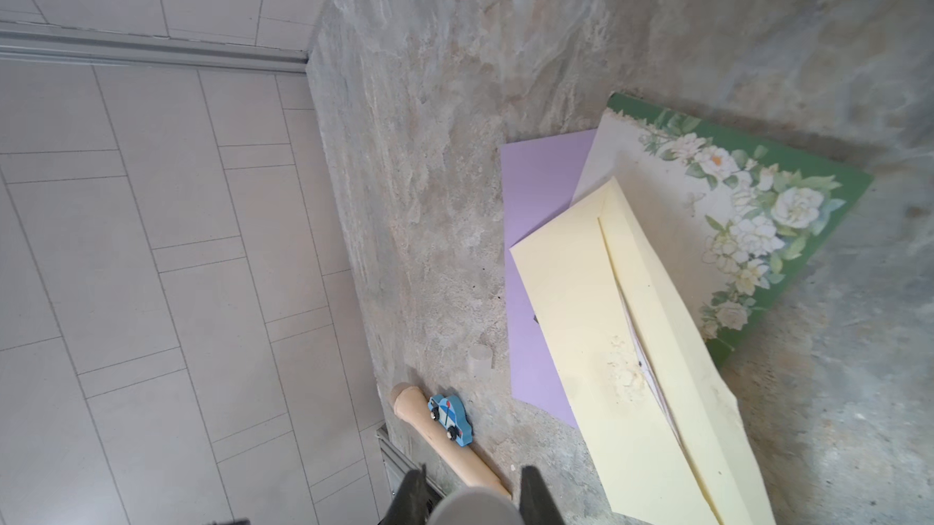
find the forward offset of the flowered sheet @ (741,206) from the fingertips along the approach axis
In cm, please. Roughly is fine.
10 centimetres
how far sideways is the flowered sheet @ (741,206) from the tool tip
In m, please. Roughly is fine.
right 0.13 metres
